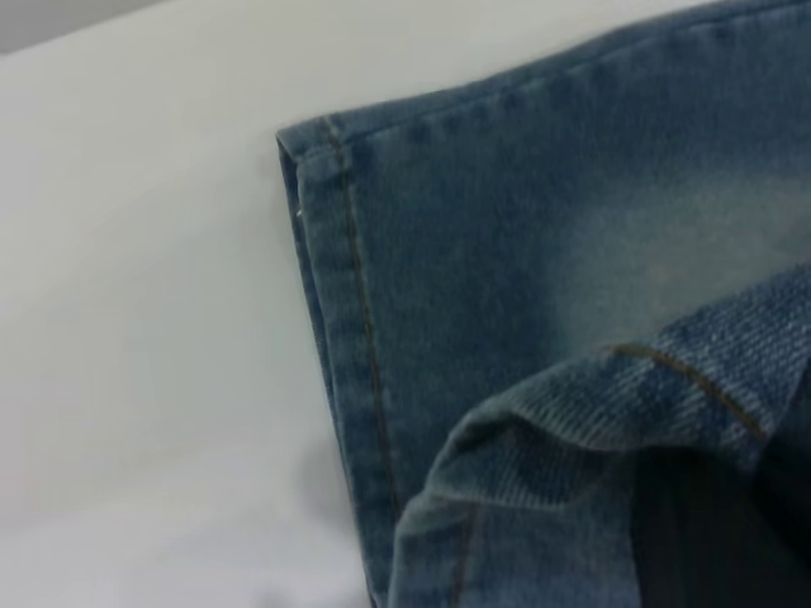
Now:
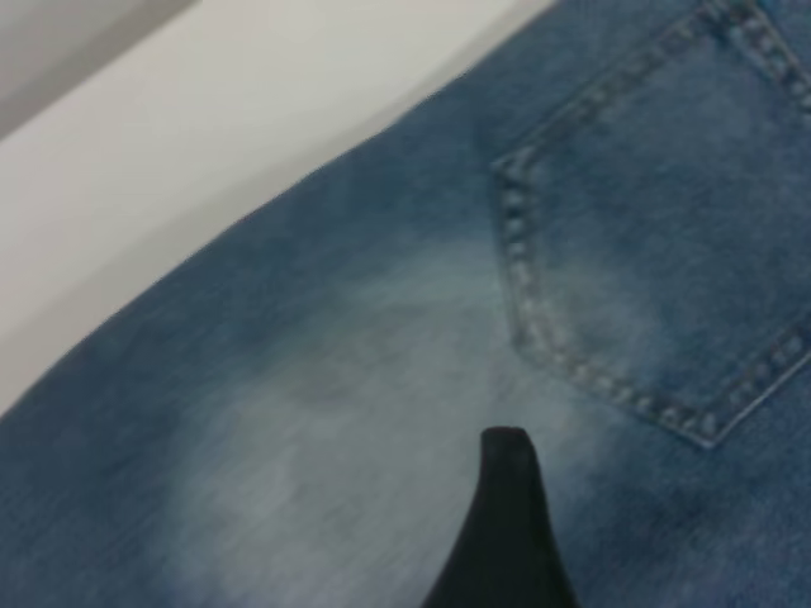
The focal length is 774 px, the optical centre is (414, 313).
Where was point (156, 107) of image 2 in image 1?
out of view
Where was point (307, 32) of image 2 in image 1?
out of view
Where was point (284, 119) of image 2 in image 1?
out of view
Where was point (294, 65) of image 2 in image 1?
out of view
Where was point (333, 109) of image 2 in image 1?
out of view
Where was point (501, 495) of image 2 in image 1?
on the gripper
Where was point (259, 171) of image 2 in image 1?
out of view
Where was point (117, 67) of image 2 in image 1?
out of view
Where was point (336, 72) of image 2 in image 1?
out of view
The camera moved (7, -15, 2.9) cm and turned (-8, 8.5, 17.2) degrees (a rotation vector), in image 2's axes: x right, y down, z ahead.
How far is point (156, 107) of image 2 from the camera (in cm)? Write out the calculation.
Same point in image 1: out of view, so can't triangulate
Depth ≈ 27.4 cm
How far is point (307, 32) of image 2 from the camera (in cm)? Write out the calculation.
Same point in image 1: out of view, so can't triangulate
Depth ≈ 28.4 cm
